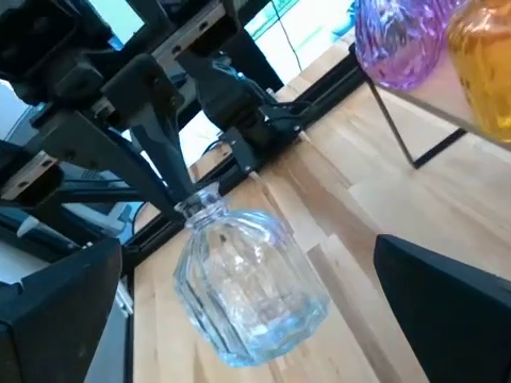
1. In the gripper's own coordinates, how far up or down is the yellow vase at (x=499, y=28) from its approach axis in centimetres?
up 7.1 cm
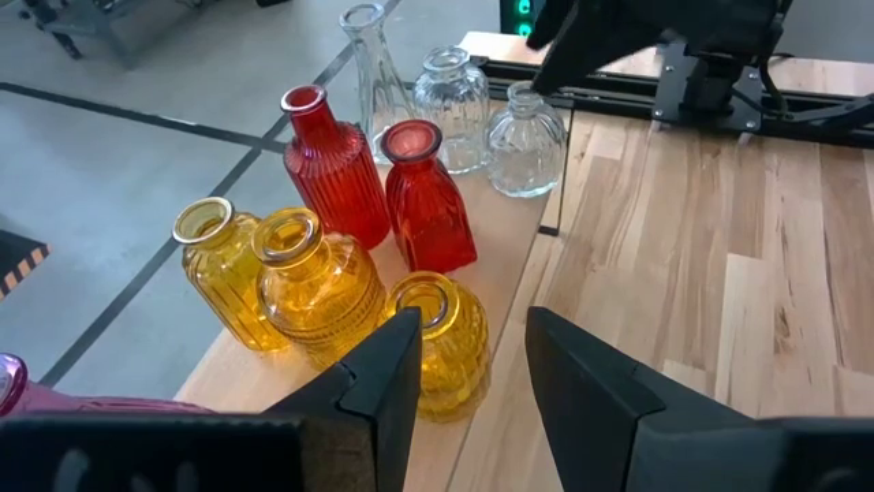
2. In the gripper's own coordinates, how far up or down is the red vase at (x=329, y=157) from its approach axis in centimetres?
up 1.4 cm
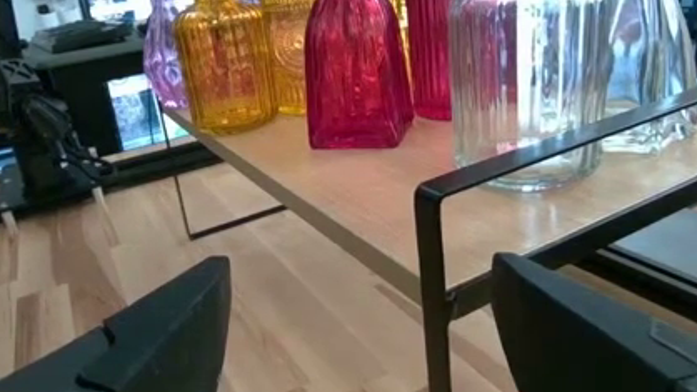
3. In the gripper's own coordinates, how far up or down is the yellow vase at (x=222, y=42) from its approach axis in centimetres?
up 2.0 cm
